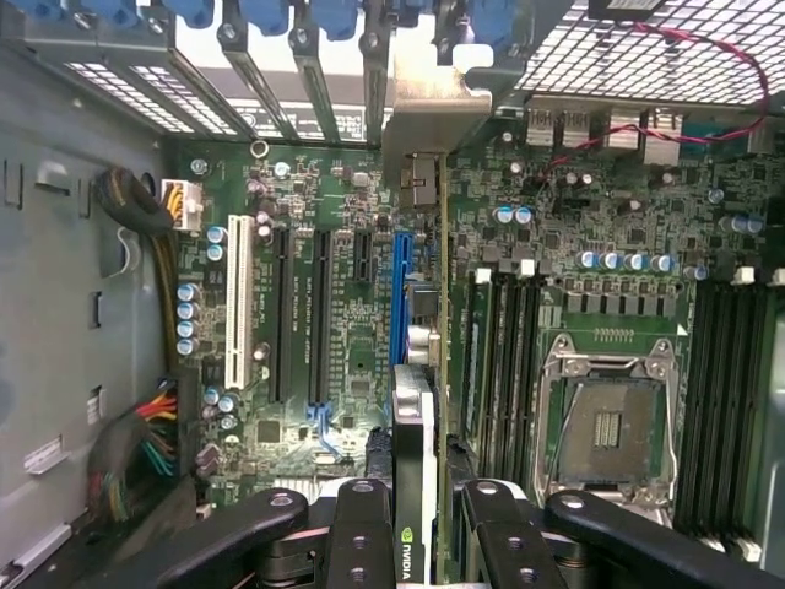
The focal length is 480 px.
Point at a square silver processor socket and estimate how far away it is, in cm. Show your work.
Location: (610, 425)
Edge pixels: (538, 415), (672, 422)
Size in pixels = √((672 - 538)² + (422 - 415)²) = 134 px
Physical size ≈ 7.5 cm
Distance = focal length × physical size / size in pixels = 480 × 7.5 / 134 = 26.9 cm
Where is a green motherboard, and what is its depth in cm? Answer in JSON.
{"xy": [344, 344], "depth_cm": 25.4}
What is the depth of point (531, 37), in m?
0.141
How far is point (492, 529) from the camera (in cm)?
8.7
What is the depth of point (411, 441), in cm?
12.9
